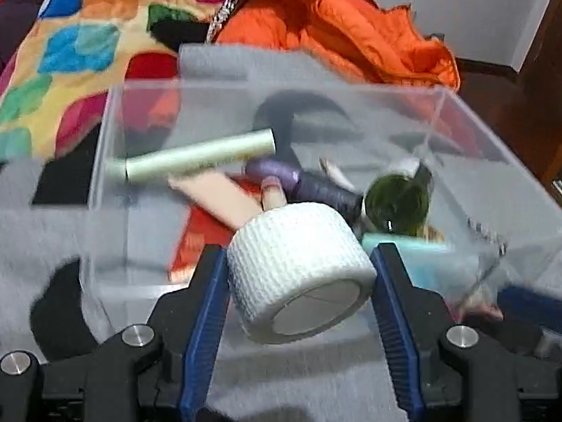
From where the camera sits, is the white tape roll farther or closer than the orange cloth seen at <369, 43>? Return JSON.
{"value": "closer"}
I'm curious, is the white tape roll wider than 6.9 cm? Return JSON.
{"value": false}
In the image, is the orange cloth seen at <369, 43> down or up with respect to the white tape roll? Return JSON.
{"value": "up"}
